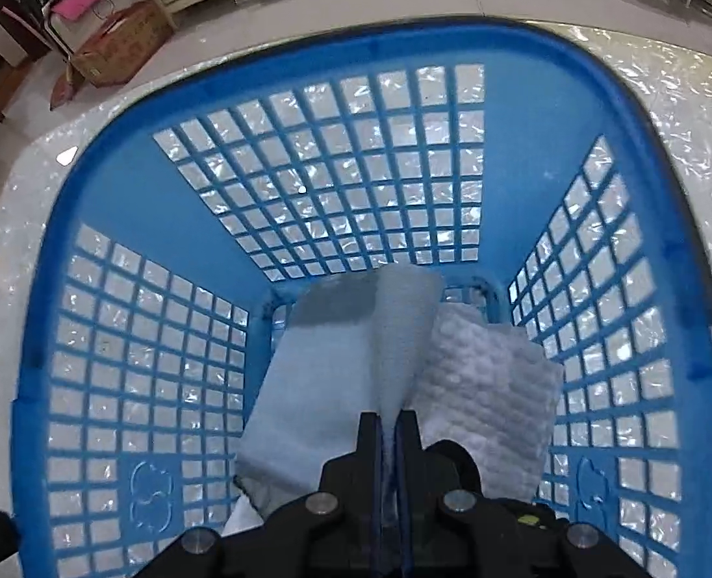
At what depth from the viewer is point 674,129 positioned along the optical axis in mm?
184

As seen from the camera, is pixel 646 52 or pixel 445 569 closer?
pixel 445 569

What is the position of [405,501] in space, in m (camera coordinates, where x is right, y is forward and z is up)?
(0.010, 0.076, -0.046)

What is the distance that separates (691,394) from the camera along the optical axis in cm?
6.4

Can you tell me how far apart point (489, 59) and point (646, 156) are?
49mm

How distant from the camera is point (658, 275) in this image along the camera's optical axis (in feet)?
0.255

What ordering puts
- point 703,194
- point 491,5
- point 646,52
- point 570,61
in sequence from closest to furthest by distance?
1. point 570,61
2. point 703,194
3. point 646,52
4. point 491,5

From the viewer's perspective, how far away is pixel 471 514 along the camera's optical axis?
0.065 meters

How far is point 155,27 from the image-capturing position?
1.160 metres

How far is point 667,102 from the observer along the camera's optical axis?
0.192 meters

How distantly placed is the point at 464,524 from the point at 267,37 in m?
1.320

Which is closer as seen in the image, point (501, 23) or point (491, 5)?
point (501, 23)

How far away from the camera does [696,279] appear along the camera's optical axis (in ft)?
0.208

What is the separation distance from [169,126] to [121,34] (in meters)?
1.534

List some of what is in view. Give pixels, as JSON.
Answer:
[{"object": "white quilted towel", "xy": [486, 391]}, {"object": "blue basket", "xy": [317, 49]}]

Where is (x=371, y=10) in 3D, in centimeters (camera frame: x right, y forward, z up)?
(2.9, 98.4, 84.4)

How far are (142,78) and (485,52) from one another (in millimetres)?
1525

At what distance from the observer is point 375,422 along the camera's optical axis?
10.5cm
